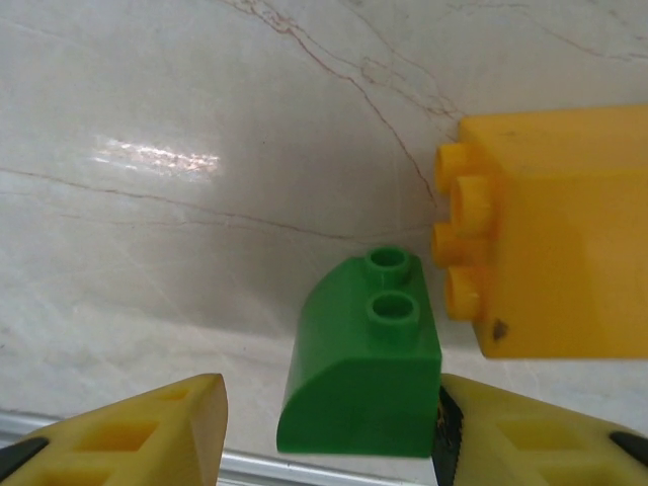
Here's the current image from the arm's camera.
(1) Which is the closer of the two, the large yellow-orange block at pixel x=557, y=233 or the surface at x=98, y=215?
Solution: large yellow-orange block at pixel x=557, y=233
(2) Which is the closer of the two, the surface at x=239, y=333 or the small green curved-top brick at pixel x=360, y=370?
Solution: small green curved-top brick at pixel x=360, y=370
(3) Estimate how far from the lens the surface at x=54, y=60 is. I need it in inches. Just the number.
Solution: 3.0
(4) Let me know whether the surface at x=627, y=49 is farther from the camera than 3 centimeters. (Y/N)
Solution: Y
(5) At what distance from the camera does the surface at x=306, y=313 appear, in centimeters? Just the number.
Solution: 9.3
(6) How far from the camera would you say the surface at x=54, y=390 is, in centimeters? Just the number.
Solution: 13.0
